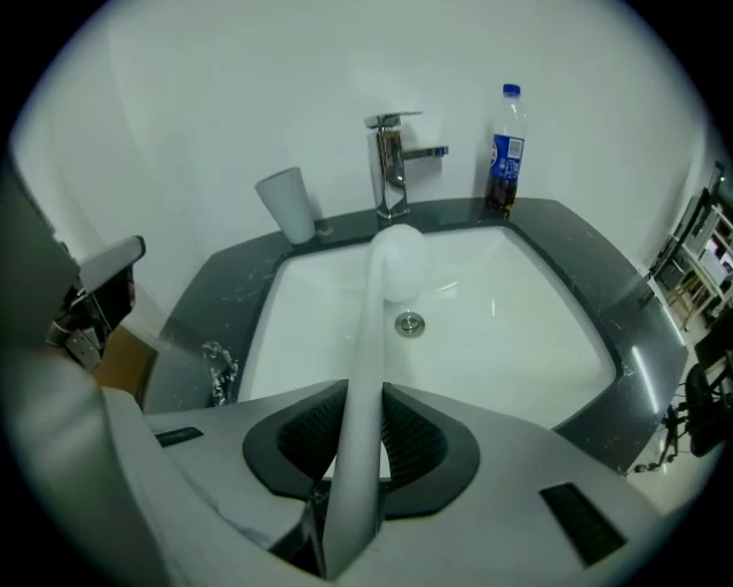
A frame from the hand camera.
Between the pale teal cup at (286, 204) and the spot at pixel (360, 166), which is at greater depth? the spot at pixel (360, 166)
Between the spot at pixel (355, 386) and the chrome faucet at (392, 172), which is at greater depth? the chrome faucet at (392, 172)
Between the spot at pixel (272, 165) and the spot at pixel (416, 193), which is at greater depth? the spot at pixel (416, 193)
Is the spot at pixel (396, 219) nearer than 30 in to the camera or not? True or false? true
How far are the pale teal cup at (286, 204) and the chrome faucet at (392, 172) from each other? ~8.2 in
